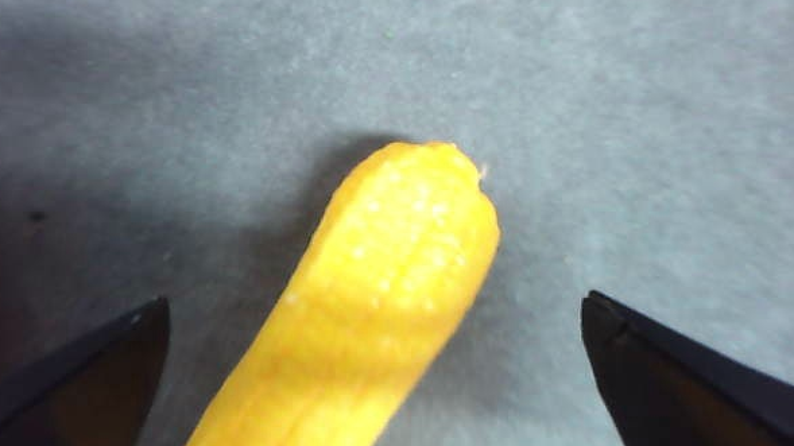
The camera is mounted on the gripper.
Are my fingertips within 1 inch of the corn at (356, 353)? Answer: Yes.
